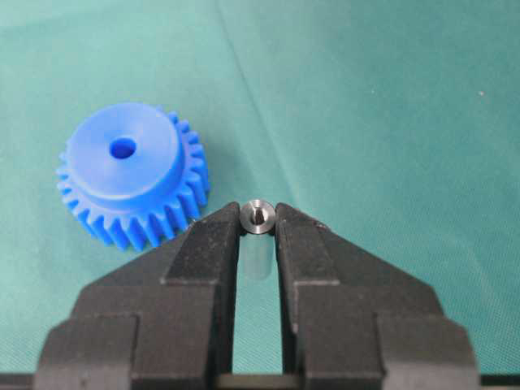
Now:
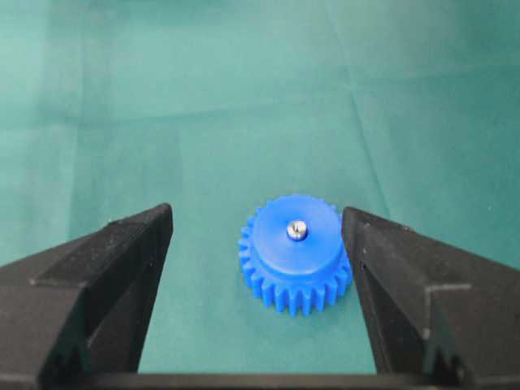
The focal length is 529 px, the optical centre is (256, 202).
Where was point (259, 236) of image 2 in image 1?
[74, 157]
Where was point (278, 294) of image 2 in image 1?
[107, 227]
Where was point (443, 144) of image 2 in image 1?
[310, 31]
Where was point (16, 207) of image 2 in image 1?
out of view
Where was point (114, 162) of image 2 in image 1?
out of view
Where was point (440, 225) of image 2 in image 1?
[309, 124]
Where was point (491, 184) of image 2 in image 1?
[366, 71]
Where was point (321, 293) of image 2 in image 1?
[161, 218]
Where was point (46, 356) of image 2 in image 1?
on the gripper
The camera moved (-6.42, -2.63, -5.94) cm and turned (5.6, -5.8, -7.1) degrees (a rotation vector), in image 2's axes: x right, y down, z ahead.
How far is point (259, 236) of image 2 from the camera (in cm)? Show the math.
Match in image 1: (74, 157)
Lens distortion: small
Without the rotation = (74, 157) rotated by (-5.6, 5.8, 7.1) degrees = (136, 191)
Shift in x = 136 − 259 = -123 px
Pixels from centre = 136 − 256 = -120 px
Depth = (focal length × move right − pixels from centre × move ahead) / shift = (529 × (-6.42) − (-120) × (-5.94)) / (-123) = (-3396.18 − 712.8) / (-123) = -4108.98 / (-123) = 33.4 cm
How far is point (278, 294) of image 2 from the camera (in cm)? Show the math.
Match in image 1: (107, 227)
Lens distortion: small
Without the rotation = (107, 227) rotated by (-5.6, 5.8, 7.1) degrees = (157, 263)
Shift in x = 157 − 278 = -121 px
Pixels from centre = 157 − 256 = -99 px
Depth = (focal length × move right − pixels from centre × move ahead) / shift = (529 × (-6.42) − (-99) × (-5.94)) / (-121) = (-3396.18 − 588.06) / (-121) = -3984.24 / (-121) = 32.9 cm
